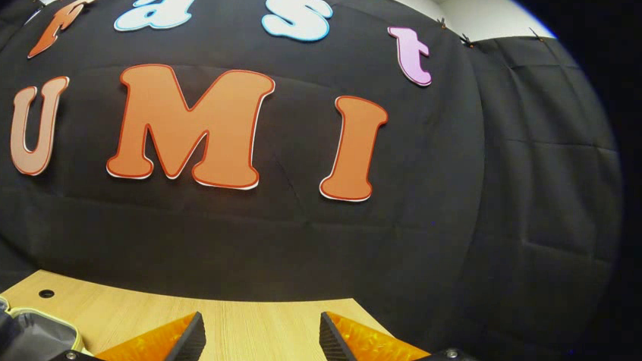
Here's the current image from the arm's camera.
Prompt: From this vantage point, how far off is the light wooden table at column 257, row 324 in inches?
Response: 20.2 inches

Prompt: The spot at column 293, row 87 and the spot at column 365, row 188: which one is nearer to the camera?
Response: the spot at column 293, row 87

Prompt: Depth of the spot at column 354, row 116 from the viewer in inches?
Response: 24.1 inches

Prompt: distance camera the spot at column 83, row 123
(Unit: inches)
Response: 14.6 inches

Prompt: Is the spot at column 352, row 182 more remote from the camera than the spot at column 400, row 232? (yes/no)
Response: no

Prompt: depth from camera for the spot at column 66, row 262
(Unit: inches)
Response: 14.7 inches

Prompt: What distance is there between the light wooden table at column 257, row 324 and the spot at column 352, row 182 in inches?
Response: 18.7 inches

